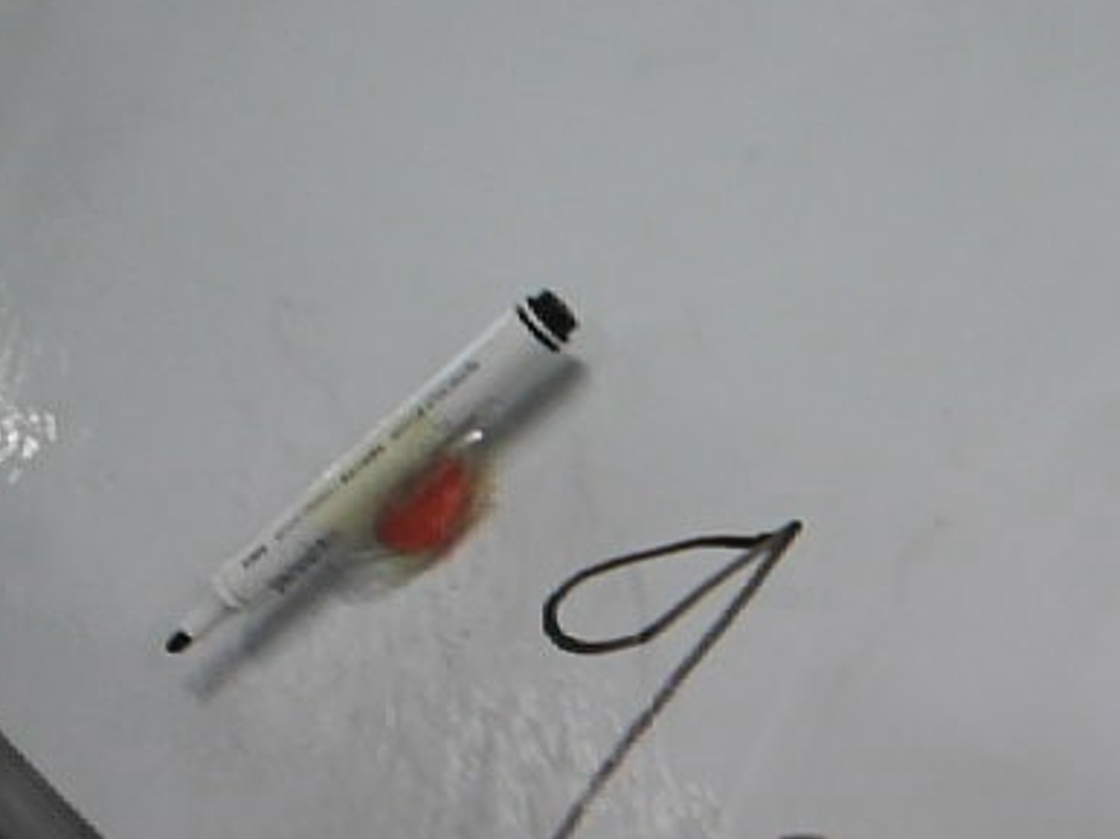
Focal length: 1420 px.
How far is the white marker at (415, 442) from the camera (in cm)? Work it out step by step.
True size ~ 14.5 cm
Endpoints: (169, 651), (570, 312)
Apparent size = sqrt((570 - 169)**2 + (651 - 312)**2) = 525 px
Distance = focal length * true size / apparent size = 1420 * 14.5 / 525 = 39.2 cm
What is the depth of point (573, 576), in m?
0.35
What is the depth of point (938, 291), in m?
0.34
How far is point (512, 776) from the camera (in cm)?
34.2
